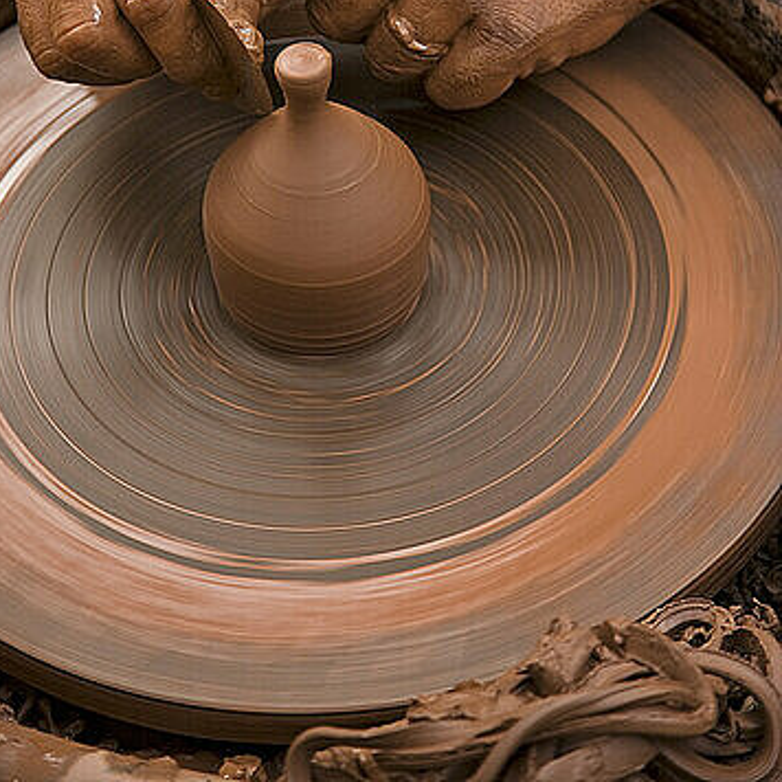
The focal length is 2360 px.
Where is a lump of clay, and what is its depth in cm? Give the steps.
Location: (317, 218)
Edge pixels: (304, 42), (328, 350)
Span in pixels = √((328 - 304)² + (350 - 42)²) = 309 px
Physical span ≈ 9.0 cm
Depth = focal length × physical span / span in pixels = 2360 × 9.0 / 309 = 68.7 cm
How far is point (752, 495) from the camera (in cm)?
67.0
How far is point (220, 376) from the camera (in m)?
0.705
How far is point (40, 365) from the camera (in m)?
0.712
